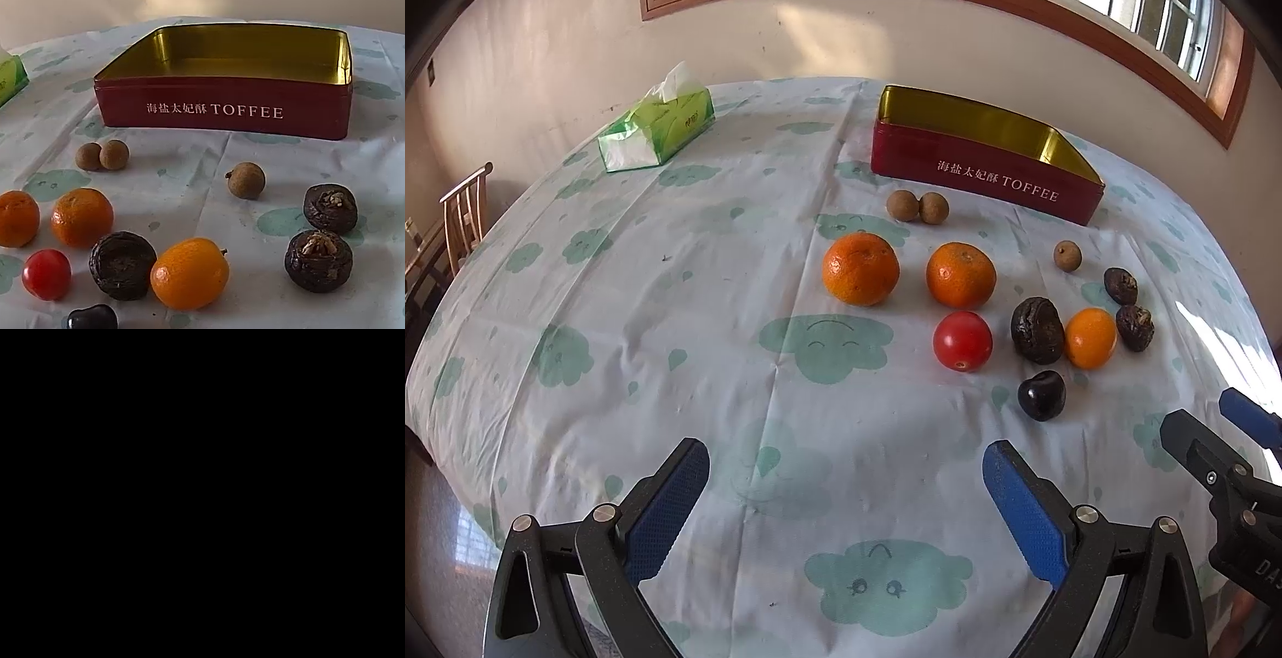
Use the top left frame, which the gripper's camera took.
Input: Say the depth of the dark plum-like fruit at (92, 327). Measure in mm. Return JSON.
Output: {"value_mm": 163}
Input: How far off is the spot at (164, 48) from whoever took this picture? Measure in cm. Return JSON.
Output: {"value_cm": 47.6}
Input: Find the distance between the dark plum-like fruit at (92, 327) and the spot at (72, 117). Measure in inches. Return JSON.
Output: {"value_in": 10.9}
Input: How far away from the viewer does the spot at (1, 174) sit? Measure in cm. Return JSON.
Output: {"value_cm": 33.0}
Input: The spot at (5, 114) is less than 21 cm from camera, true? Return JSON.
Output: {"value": false}
